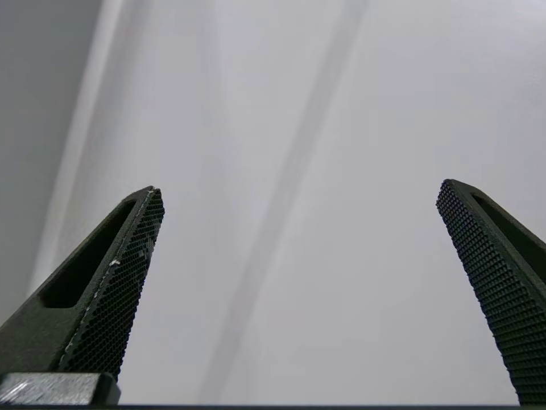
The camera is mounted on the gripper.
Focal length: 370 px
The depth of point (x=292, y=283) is 47.3 centimeters.
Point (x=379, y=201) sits 43.6 centimeters from the camera.
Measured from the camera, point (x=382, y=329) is 43.3 centimeters away.
